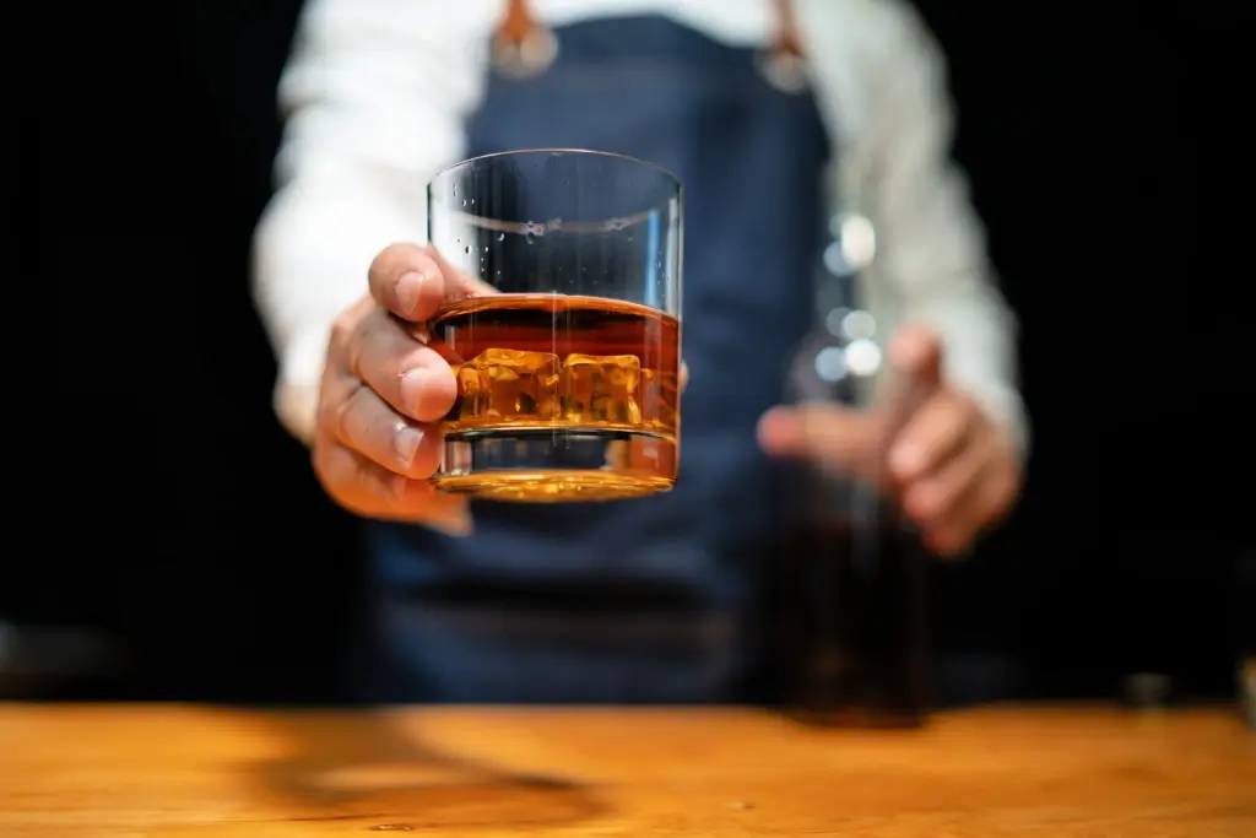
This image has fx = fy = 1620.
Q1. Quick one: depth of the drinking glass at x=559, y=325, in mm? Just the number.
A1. 455

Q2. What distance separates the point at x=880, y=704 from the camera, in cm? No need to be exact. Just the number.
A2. 67

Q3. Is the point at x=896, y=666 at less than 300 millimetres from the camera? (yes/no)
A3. No

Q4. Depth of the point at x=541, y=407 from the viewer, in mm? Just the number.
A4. 452

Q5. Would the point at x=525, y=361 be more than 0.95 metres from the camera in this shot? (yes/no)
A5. No

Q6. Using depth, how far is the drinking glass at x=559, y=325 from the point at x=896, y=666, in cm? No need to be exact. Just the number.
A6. 29

